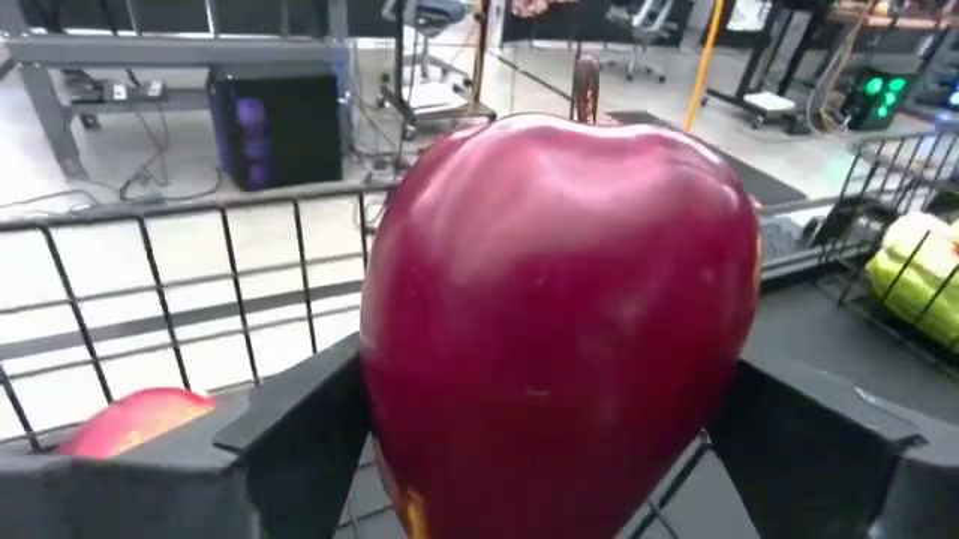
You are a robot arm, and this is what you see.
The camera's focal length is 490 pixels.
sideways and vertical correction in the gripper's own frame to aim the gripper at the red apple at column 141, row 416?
left 133 millimeters, then down 52 millimeters

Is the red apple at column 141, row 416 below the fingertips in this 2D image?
yes

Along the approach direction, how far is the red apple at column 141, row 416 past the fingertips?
48 millimeters

